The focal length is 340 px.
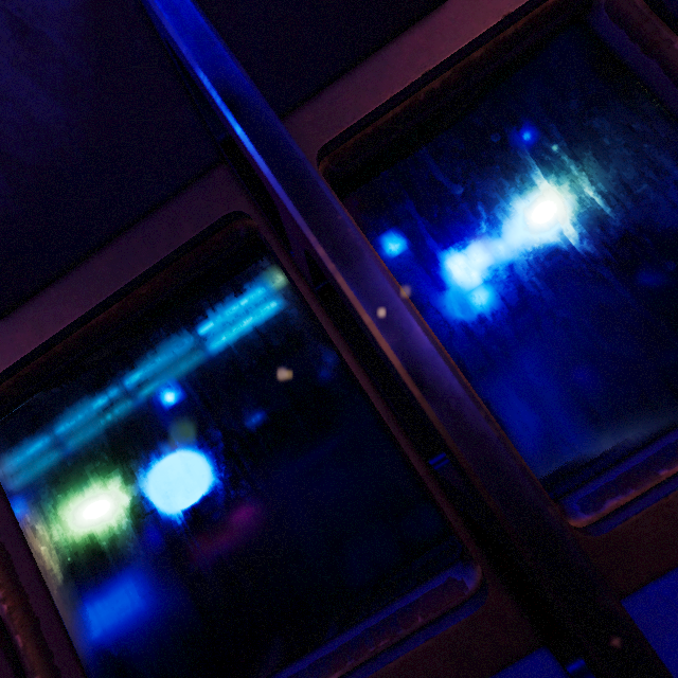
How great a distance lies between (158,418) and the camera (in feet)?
3.51

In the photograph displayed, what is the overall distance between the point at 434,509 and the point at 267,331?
71 centimetres

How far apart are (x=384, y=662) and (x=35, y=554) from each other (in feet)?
3.65

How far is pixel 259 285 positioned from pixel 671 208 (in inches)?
47.2

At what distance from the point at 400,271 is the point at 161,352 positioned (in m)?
0.80

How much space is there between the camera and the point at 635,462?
2.79ft

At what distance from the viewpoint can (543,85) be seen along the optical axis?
3.34 ft

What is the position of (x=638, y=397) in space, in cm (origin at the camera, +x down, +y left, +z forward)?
(16, -80, 91)

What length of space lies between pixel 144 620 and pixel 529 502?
121 cm

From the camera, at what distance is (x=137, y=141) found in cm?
79

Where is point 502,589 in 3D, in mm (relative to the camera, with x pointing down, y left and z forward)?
(551, -360, 746)

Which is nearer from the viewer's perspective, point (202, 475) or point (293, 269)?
point (293, 269)

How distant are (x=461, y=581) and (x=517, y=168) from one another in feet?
3.74

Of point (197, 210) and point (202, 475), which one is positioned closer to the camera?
point (197, 210)

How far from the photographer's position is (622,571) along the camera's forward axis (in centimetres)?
72

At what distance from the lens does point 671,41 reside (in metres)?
0.88

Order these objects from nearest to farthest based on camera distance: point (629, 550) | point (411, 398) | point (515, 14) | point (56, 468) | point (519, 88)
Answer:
point (411, 398)
point (629, 550)
point (515, 14)
point (519, 88)
point (56, 468)

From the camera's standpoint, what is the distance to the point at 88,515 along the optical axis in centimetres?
107

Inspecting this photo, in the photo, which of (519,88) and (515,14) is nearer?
(515,14)

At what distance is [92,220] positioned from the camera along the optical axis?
88 centimetres

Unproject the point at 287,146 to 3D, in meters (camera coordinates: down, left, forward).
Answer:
(-0.27, 0.07, 0.48)

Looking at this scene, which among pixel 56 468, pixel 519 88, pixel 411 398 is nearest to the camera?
pixel 411 398

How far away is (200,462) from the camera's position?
3.41 feet
